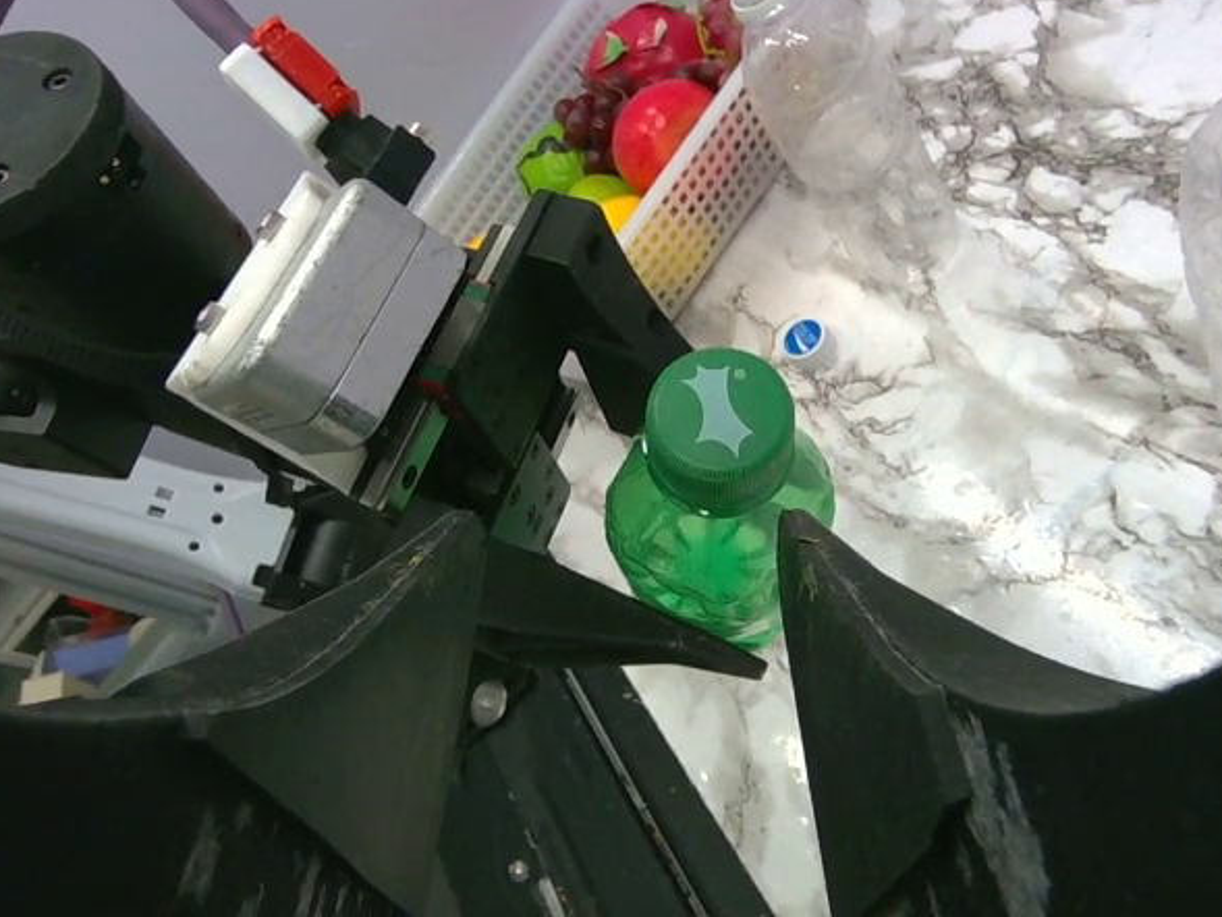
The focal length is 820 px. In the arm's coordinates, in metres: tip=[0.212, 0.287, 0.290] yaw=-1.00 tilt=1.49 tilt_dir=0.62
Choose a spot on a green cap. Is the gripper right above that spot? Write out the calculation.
Green cap: pixel (718, 426)
Where the gripper would land: (1012, 779)
Offset right in the picture ~ 0.017 m (measured parallel to the ground, though from here the point appears left of the landing spot)
Offset up in the picture ~ 0.020 m
Picture right, in the arm's axes = (cos(yaw), sin(yaw)) = (cos(-1.00), sin(-1.00)) = (0.540, -0.841)
Picture up, in the arm's axes = (-sin(yaw), cos(yaw)) = (0.841, 0.540)
Move = offset right * picture right + offset up * picture up = 0.017 * (0.540, -0.841) + 0.020 * (0.841, 0.540) = (0.026, -0.003) m
Target = tip + move = (0.212, 0.287) + (0.026, -0.003) = (0.238, 0.284) m
Length of the move = sqrt(0.026**2 + (-0.003)**2) = 0.026 m
Lined up (within 0.02 m)? 0.026 >= 0.02, so no
